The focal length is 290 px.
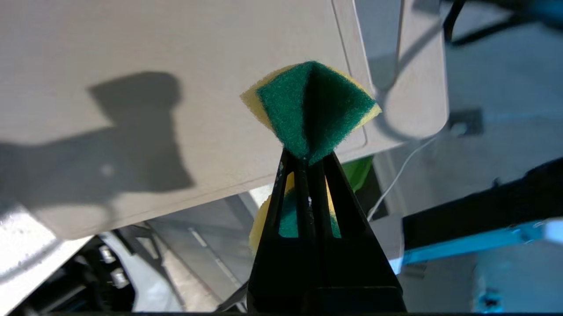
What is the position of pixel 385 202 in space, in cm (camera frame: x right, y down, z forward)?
(41.8, 16.8, 114.9)

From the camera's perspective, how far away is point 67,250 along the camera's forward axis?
33.9 cm

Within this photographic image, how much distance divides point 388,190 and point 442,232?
0.732 meters

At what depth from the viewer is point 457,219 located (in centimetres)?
41.3

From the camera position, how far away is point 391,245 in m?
0.462

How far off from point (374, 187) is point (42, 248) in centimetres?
95.1

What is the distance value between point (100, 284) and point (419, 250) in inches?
38.95

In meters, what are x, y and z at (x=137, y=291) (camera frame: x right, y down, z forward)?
(-0.497, 0.455, 0.981)

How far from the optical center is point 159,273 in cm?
103.8

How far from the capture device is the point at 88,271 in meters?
0.896

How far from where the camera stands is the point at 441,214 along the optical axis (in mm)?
433

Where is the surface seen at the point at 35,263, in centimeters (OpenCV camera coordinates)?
(-27.4, 11.6, 31.7)

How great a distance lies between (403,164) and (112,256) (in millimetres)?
1084

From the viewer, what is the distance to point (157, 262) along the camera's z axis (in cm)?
104.9

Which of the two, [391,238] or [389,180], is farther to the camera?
[389,180]

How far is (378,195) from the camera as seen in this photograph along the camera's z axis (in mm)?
1062

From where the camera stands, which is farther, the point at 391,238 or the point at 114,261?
the point at 114,261

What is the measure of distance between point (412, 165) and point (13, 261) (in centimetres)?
112.4

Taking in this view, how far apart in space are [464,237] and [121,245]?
94.8 cm

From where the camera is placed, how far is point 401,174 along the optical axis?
113.8 cm
